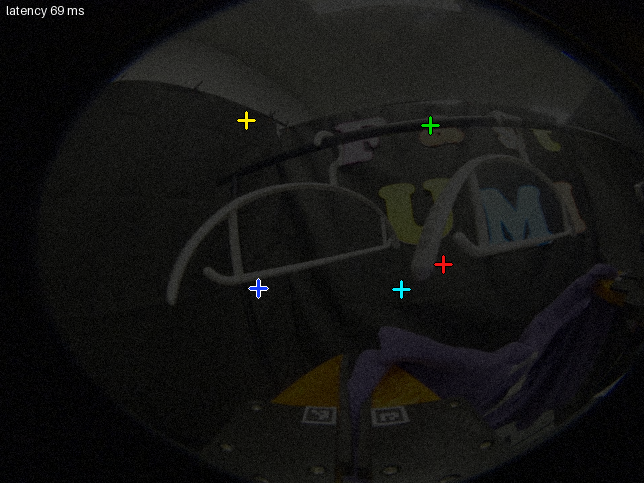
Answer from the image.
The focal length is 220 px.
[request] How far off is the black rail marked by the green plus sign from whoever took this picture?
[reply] I'd say 22.1 centimeters.
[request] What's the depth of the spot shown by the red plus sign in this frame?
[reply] 76.8 centimeters.
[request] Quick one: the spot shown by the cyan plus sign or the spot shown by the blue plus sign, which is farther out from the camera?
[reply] The spot shown by the blue plus sign is further.
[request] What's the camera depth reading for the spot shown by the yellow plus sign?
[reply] The spot shown by the yellow plus sign sits about 115.7 centimeters away.
